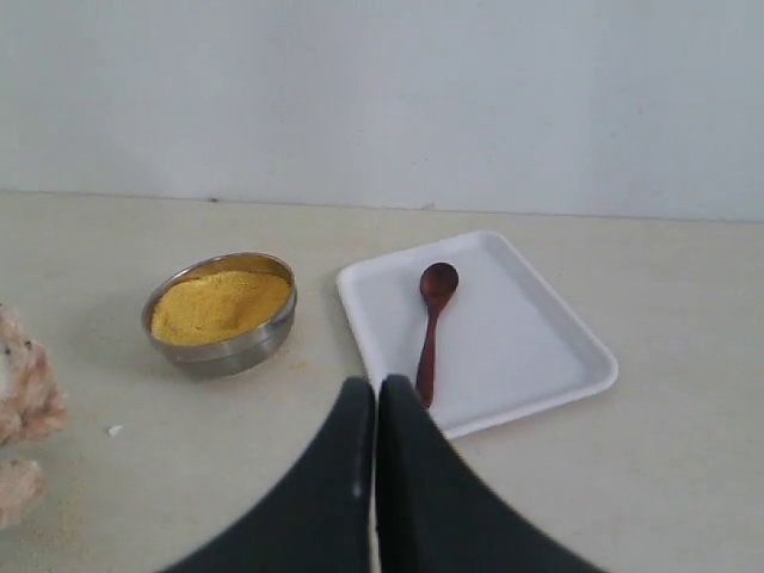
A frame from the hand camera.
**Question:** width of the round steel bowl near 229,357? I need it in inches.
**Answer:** Somewhere near 5.2 in.

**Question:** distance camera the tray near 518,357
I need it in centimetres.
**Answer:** Approximately 51.6 cm.

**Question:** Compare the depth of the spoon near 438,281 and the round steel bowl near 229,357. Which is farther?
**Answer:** The spoon, it's more distant.

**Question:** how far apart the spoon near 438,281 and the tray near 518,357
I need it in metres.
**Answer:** roughly 0.123 m

